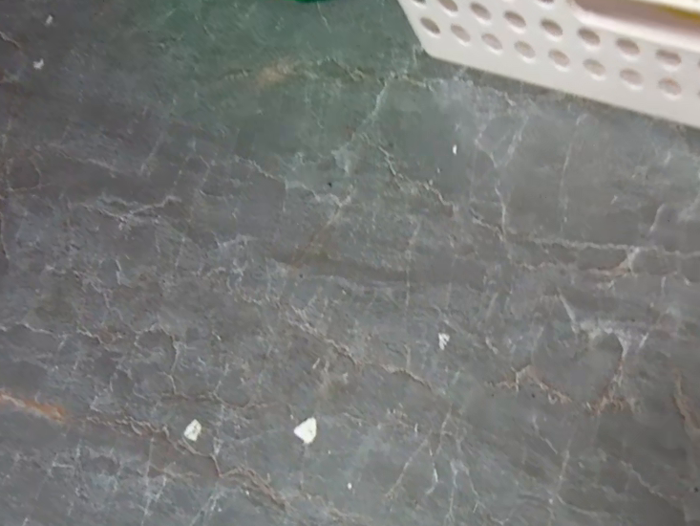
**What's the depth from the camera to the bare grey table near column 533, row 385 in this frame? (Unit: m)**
about 0.216 m

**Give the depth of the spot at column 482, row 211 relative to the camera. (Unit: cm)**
about 25.7 cm

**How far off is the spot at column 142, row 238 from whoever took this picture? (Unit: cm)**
about 33.1 cm

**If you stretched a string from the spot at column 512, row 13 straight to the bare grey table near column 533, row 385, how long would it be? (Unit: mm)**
about 125 mm

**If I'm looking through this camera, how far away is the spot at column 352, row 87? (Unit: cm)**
about 31.6 cm

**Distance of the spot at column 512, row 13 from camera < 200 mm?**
no

